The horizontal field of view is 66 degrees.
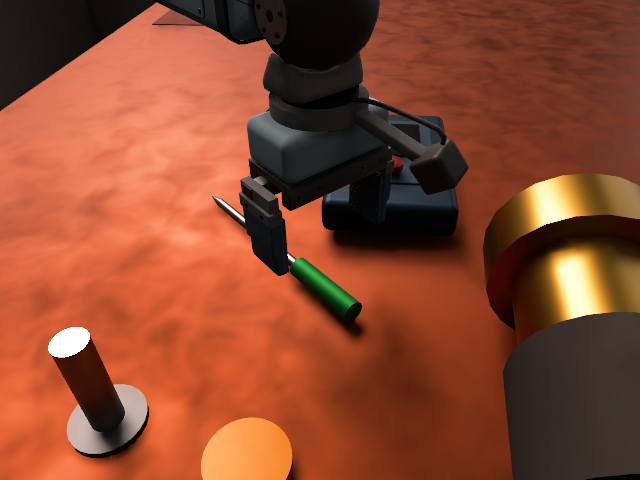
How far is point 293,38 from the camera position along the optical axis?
289 mm

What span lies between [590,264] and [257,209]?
22.5cm

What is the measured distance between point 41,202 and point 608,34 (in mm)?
1117

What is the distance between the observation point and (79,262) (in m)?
0.51

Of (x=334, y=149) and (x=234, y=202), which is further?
(x=234, y=202)

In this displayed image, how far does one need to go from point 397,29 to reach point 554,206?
87.6 centimetres

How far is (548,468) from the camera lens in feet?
0.79

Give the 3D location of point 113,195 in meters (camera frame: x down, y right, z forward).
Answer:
(-0.054, -0.250, 0.600)

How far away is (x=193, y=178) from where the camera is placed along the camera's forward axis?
628 millimetres

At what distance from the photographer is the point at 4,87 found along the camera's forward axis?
9.355ft

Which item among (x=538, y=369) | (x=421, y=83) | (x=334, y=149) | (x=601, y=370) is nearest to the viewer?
(x=601, y=370)

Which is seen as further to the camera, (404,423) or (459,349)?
(459,349)

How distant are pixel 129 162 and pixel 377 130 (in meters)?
0.45

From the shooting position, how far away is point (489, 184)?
0.60 meters

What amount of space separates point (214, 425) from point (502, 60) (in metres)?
0.86

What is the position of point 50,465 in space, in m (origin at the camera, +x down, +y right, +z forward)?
(0.154, -0.184, 0.340)

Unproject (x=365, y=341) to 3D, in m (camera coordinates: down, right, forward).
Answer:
(0.086, 0.038, 0.419)

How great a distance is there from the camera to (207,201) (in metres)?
0.59

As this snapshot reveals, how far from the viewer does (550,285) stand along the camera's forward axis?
32.6cm

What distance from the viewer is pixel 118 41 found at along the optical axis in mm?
1071

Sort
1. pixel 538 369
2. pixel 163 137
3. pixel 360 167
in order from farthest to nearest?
pixel 163 137 > pixel 360 167 > pixel 538 369

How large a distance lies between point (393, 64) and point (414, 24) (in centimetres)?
26.7
